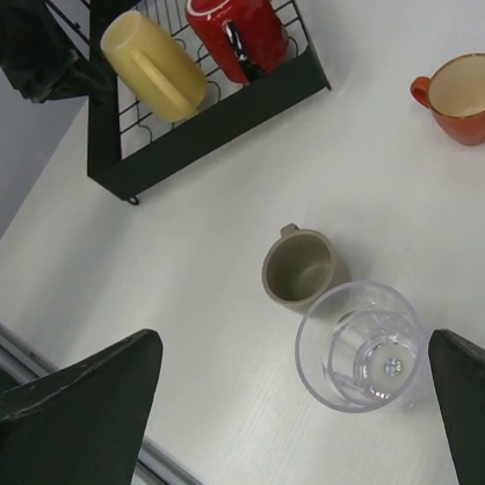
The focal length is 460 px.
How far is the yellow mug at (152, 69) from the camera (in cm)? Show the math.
True span ≈ 7.3 cm
Edges: (132, 90), (178, 44)
Apparent span = √((178 − 132)² + (90 − 44)²) = 65 px
Distance from the camera = focal length × true span / apparent span = 460 × 7.3 / 65 = 51.7 cm
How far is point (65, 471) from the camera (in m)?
0.089
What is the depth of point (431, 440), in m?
0.326
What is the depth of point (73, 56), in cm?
44.7
